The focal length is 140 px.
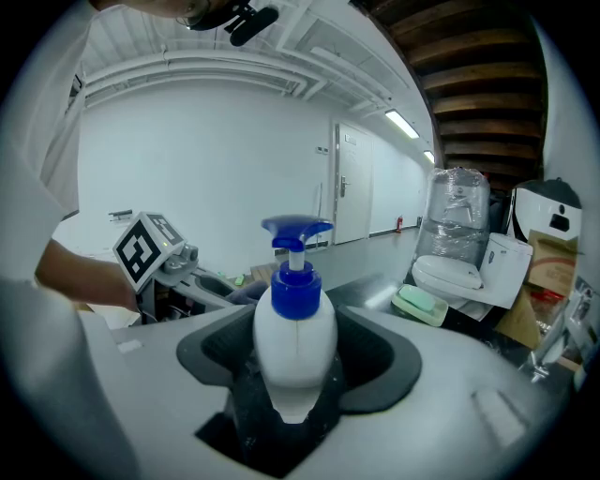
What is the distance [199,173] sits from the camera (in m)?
1.269

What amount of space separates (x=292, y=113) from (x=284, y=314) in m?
2.239

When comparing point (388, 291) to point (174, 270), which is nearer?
point (174, 270)

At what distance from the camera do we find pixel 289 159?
1.686m

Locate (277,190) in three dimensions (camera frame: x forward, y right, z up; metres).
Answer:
(1.719, -0.248, 0.580)

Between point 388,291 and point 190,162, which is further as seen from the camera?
point 190,162

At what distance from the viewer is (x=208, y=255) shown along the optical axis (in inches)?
59.30

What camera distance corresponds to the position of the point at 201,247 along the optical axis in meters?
1.448

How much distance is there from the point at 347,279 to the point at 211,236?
5.201 ft

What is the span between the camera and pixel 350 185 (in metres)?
2.193

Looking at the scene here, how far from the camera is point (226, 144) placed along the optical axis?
4.324ft

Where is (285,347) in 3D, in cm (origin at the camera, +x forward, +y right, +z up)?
(6.0, -0.6, -5.5)

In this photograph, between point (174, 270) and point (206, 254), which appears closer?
point (174, 270)

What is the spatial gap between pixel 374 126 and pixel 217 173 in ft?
9.933

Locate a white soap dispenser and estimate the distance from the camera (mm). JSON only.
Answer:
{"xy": [294, 352], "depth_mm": 59}

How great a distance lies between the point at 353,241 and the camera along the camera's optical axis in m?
2.536

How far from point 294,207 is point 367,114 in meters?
2.138

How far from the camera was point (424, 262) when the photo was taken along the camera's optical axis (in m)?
0.712
